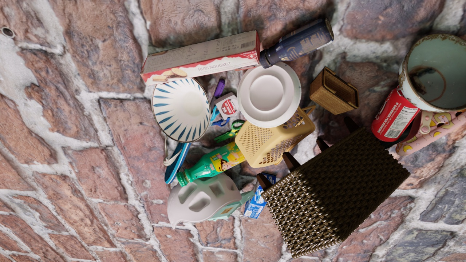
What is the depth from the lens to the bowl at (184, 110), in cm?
84.4
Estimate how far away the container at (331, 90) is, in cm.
78.9
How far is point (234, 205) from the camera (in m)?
1.13
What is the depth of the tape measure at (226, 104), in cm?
86.8
